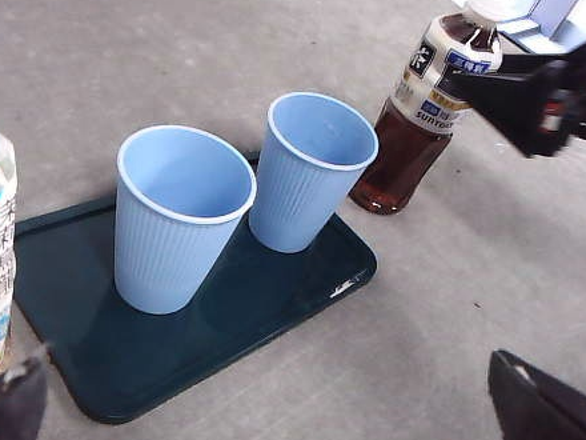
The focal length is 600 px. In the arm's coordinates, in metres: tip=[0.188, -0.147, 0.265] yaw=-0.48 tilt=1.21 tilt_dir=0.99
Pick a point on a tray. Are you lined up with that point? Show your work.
Tray: pixel (124, 359)
Going straight down, the gripper lands: below the picture
Error right in the picture ~ -0.036 m
Error up in the picture ~ 0.160 m
Picture right, in the arm's axes = (cos(yaw), sin(yaw)) = (cos(-0.48), sin(-0.48)) = (0.887, -0.462)
Picture up, in the arm's axes = (-sin(yaw), cos(yaw)) = (0.462, 0.887)
Move = error right * picture right + error up * picture up = -0.036 * (0.887, -0.462) + 0.160 * (0.462, 0.887) = (0.042, 0.159) m
Goal = tip + move = (0.188, -0.147) + (0.042, 0.159) = (0.230, 0.012) m
Length of the move = sqrt(0.042**2 + 0.159**2) = 0.164 m
Lined up (within 0.02 m)? 0.164 >= 0.02, so no
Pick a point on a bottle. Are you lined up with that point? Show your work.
Bottle: pixel (421, 112)
Going straight down, the gripper lands: below the picture
Error right in the picture ~ 0.156 m
Error up in the picture ~ 0.351 m
Picture right, in the arm's axes = (cos(yaw), sin(yaw)) = (cos(-0.48), sin(-0.48)) = (0.887, -0.462)
Picture up, in the arm's axes = (-sin(yaw), cos(yaw)) = (0.462, 0.887)
Move = error right * picture right + error up * picture up = 0.156 * (0.887, -0.462) + 0.351 * (0.462, 0.887) = (0.301, 0.239) m
Goal = tip + move = (0.188, -0.147) + (0.301, 0.239) = (0.489, 0.092) m
Length of the move = sqrt(0.301**2 + 0.239**2) = 0.384 m
Lined up (within 0.02 m)? 0.384 >= 0.02, so no
